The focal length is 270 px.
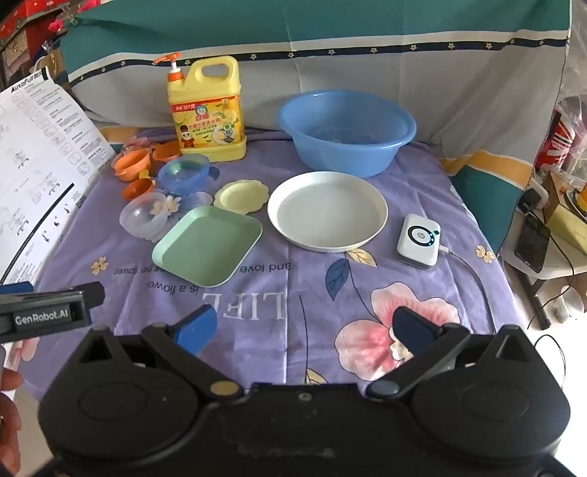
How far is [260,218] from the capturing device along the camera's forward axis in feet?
1.416

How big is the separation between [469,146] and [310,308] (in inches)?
22.38

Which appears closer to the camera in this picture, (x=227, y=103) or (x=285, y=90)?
(x=227, y=103)

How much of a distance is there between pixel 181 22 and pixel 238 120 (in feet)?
1.078

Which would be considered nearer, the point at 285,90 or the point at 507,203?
the point at 507,203

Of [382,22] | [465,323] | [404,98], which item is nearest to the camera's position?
[465,323]

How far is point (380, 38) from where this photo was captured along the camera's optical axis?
44.2cm

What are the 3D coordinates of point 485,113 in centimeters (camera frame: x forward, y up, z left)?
(49.1, 30.8, -43.8)

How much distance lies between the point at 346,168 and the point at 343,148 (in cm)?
6.5

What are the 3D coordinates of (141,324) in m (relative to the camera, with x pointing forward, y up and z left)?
(0.296, -0.106, 0.209)

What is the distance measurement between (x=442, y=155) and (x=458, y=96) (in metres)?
0.167

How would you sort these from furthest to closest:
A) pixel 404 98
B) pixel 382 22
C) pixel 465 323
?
pixel 404 98 → pixel 382 22 → pixel 465 323

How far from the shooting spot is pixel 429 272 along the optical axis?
0.350m

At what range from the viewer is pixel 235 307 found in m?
0.323

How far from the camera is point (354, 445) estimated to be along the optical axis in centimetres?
4.0

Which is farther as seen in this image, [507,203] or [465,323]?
[507,203]

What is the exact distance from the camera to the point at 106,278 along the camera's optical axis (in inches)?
13.61

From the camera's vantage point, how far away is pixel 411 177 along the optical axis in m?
0.512

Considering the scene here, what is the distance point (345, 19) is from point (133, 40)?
54.5 centimetres

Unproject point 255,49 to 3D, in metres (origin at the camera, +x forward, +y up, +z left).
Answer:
(0.506, 0.444, 0.109)

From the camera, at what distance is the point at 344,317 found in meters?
0.312

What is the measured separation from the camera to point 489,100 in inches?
18.49

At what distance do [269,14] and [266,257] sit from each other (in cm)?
49.8
